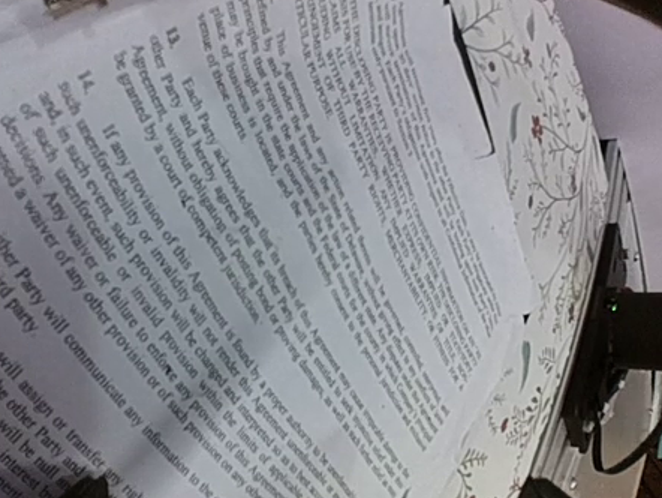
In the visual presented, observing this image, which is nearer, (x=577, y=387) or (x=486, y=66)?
(x=486, y=66)

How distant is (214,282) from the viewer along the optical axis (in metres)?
0.118

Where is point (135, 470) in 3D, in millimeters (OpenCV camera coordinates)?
(-43, 49, 99)

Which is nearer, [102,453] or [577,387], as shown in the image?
[102,453]

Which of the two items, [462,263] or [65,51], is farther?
[462,263]

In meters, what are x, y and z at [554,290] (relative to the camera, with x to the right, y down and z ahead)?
(0.141, 0.026, 0.300)

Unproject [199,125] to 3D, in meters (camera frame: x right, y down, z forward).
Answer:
(-0.031, -0.029, 0.115)

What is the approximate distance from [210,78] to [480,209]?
5.59 inches

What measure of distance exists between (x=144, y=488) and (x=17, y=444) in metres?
0.032

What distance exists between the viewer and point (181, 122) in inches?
4.38

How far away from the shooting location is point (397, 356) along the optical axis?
171 mm

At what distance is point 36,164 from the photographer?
3.39 inches

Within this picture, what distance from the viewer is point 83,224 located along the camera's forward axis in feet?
0.308

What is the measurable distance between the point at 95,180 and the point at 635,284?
0.587m

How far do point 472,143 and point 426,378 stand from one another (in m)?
0.104

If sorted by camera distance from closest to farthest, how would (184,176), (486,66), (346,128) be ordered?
(184,176)
(346,128)
(486,66)

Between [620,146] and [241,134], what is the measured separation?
490 millimetres

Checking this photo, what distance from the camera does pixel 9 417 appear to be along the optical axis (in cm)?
8.0

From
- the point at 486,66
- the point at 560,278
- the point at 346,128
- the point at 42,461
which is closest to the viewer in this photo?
the point at 42,461

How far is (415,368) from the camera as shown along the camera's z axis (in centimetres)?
17.9

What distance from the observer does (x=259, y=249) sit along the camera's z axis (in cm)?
12.8

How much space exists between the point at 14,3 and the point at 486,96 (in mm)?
210

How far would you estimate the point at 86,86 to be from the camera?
0.093m
